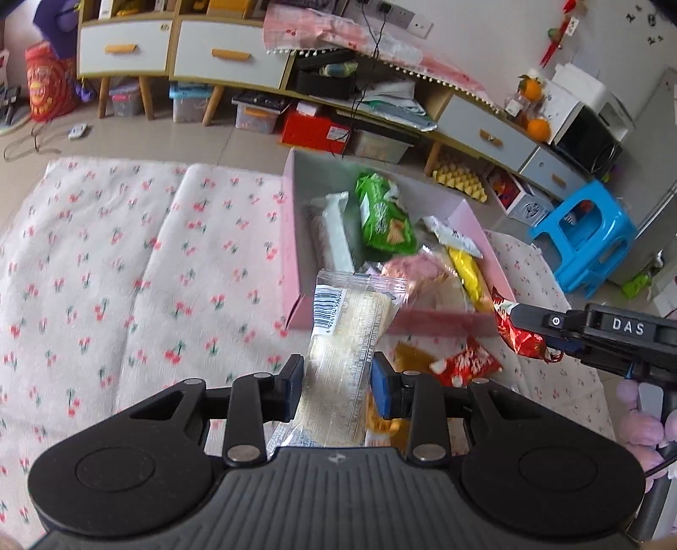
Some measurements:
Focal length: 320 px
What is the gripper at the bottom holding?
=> a whitish pack in clear wrapping
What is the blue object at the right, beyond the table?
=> It is a plastic stool.
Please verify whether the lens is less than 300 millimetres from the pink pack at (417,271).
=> yes
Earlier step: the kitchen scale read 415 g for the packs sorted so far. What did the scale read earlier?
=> The scale read 415 g.
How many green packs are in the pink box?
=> There is one green pack in the pink box.
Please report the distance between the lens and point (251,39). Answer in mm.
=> about 687 millimetres
